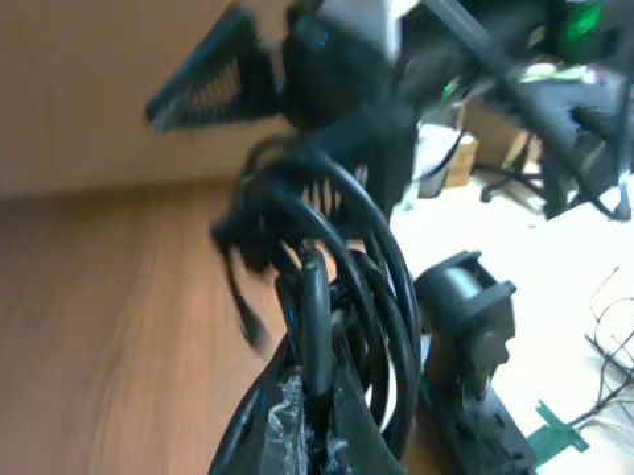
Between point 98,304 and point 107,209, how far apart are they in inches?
10.03

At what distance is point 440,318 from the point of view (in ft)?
1.196

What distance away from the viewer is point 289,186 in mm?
159

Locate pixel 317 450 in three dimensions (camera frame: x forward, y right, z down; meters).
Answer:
(0.066, 0.000, 0.033)

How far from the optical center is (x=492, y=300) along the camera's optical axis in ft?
1.146

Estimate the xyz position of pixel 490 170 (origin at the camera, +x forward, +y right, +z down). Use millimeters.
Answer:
(2620, 1074, -412)

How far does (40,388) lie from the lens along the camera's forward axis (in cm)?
46.4

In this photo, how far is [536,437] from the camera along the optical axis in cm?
130.2

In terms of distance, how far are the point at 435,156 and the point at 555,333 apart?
106.9 cm

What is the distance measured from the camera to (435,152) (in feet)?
7.414

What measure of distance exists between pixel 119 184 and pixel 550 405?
56.76 inches

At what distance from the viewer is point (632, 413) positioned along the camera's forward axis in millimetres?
1362

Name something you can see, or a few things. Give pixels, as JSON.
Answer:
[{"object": "black cords", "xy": [345, 283]}]

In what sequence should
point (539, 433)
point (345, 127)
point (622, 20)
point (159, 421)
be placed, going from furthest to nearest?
point (539, 433) > point (159, 421) > point (622, 20) > point (345, 127)

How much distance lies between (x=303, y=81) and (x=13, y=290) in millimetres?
567

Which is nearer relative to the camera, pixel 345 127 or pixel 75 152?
pixel 345 127

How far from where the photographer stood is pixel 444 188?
2490mm

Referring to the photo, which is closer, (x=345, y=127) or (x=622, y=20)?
(x=345, y=127)
